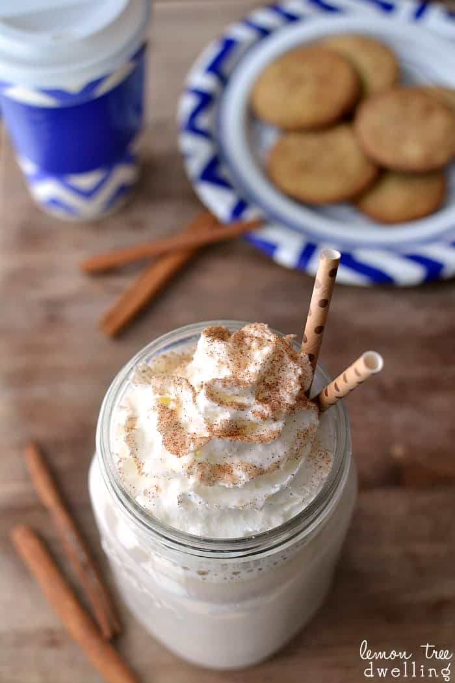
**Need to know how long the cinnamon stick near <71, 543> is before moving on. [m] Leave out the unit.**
0.077

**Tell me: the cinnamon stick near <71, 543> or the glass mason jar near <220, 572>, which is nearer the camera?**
glass mason jar

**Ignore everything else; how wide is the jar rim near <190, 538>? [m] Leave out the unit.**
0.070

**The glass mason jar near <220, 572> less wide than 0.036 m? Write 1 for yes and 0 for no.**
0

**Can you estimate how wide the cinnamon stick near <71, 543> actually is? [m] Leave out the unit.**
0.008

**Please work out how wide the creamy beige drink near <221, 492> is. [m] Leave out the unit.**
0.077

